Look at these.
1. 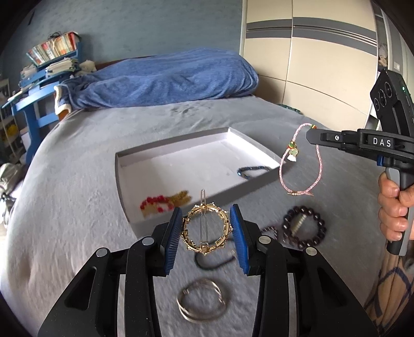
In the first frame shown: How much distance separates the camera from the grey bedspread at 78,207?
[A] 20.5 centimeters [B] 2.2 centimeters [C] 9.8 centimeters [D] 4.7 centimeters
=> [A]
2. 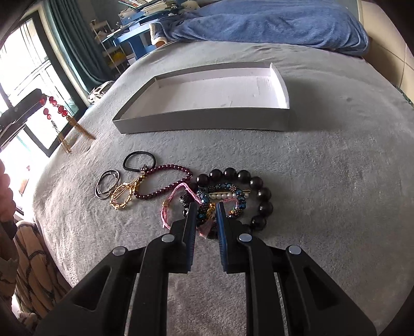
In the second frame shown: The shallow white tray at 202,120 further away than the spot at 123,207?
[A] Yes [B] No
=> [A]
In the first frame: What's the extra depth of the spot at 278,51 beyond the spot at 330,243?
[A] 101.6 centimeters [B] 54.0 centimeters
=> [A]
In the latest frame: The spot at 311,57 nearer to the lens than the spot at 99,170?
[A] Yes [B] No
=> [B]
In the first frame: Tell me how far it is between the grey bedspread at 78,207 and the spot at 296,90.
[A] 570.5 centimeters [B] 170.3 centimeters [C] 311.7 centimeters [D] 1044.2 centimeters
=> [B]
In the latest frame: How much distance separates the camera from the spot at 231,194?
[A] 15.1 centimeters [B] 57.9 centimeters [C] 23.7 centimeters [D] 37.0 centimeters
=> [A]
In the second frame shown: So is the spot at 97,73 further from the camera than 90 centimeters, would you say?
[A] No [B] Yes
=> [B]
